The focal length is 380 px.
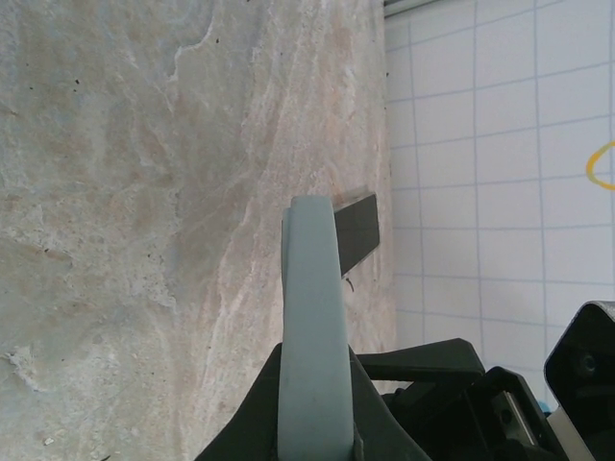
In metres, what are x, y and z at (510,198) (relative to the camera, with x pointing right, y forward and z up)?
(0.303, 0.555, 0.050)

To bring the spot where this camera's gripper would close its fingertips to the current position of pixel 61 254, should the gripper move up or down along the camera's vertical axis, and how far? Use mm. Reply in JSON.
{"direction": "up", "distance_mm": 22}

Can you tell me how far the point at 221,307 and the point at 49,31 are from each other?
187 mm

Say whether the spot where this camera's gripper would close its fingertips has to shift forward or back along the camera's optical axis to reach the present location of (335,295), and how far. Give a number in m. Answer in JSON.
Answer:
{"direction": "back", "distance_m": 0.020}

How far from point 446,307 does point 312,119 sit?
0.403 meters

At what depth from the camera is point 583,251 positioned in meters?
0.514

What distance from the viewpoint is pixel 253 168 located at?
0.302 meters

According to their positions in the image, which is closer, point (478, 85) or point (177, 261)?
point (177, 261)

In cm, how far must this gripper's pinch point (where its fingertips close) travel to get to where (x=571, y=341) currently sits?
10.0

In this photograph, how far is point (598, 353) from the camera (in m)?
0.122

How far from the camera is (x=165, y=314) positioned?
0.757 feet

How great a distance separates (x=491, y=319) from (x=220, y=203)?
19.46 inches

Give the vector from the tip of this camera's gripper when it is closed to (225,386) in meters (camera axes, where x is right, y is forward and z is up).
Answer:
(-0.060, 0.177, -0.079)

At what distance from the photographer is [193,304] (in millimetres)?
249

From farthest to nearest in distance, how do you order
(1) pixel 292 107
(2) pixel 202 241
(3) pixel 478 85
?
(3) pixel 478 85
(1) pixel 292 107
(2) pixel 202 241

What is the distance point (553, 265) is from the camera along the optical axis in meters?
0.534

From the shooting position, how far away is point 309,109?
377mm

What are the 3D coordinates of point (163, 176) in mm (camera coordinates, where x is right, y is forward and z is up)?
(-88, 231, 34)

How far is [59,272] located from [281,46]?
26.2 cm

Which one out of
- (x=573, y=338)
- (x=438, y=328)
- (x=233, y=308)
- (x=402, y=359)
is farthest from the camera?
(x=438, y=328)

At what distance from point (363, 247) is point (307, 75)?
204 mm

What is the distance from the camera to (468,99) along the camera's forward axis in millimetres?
572

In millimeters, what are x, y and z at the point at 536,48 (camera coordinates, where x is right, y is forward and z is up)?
(321, 520, 257)

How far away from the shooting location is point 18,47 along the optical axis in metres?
0.167

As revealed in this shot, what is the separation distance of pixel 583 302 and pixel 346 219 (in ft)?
1.231

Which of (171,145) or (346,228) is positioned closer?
(171,145)
